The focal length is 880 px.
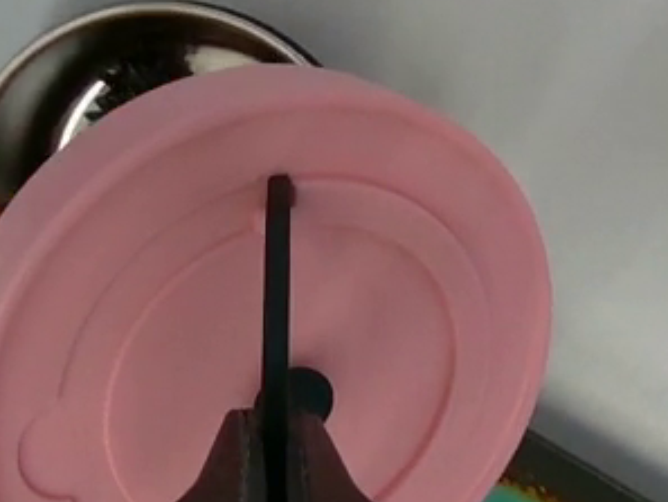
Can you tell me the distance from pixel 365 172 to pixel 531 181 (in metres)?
0.16

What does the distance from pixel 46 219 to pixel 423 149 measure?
0.214 ft

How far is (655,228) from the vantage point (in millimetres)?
302

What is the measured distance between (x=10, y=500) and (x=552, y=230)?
20.6cm

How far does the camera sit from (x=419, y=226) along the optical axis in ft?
0.53

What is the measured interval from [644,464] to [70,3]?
0.26 meters

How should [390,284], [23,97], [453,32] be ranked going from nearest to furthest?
[390,284] → [23,97] → [453,32]

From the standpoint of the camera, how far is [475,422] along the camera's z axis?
0.18 m

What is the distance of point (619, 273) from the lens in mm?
306

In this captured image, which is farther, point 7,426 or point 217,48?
point 217,48

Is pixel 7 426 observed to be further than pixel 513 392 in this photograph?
No

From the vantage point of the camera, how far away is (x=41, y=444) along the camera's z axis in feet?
0.50

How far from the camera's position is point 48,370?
0.15 meters

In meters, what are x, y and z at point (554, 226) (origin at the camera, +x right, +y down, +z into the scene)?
(0.074, -0.008, 0.302)

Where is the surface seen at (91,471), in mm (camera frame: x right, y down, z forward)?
(-45, 41, 160)

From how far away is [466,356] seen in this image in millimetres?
176

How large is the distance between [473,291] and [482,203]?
0.02 metres

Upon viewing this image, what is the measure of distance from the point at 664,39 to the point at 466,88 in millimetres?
63

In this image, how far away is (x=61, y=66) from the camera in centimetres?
25.5

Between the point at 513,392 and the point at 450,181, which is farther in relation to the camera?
the point at 513,392

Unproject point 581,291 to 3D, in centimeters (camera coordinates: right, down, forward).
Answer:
(8.5, 1.4, 30.7)

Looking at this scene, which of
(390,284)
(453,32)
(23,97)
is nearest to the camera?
(390,284)

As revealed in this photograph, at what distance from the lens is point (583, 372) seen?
12.35 inches
